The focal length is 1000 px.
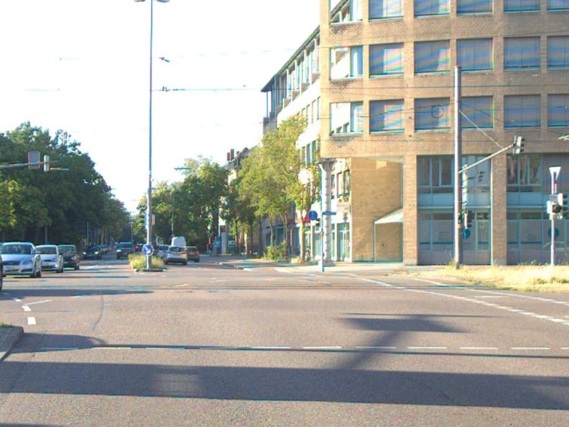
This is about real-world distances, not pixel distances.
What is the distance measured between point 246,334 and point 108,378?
4.66m

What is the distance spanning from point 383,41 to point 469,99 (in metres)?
6.55

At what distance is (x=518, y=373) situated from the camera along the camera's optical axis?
11.3 meters

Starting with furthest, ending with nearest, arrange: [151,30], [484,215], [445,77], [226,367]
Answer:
1. [484,215]
2. [445,77]
3. [151,30]
4. [226,367]

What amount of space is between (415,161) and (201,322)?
168ft

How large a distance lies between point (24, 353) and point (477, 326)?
758 cm

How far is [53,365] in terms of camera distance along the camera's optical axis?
11277 mm

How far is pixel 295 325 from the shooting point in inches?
630

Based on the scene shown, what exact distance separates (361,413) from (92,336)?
676 centimetres

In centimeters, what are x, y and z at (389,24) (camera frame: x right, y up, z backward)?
(681, 1174, -6694)

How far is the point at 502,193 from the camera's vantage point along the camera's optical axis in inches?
2583

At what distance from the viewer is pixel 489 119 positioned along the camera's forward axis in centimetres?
6599

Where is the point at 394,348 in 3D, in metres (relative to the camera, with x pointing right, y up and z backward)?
(1.44, -1.69, -13.37)

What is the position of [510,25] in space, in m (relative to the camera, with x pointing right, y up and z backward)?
(14.26, 11.31, -65.83)

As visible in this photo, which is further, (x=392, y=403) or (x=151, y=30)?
(x=151, y=30)

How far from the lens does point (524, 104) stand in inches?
2594

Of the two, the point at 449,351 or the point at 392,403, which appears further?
the point at 449,351

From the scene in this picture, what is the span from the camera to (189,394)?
9.41 m

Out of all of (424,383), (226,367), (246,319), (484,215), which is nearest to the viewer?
(424,383)

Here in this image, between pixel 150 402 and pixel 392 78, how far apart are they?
59210 millimetres

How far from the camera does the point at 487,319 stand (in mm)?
17585

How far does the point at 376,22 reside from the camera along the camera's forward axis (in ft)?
220

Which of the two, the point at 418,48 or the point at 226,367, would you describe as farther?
the point at 418,48
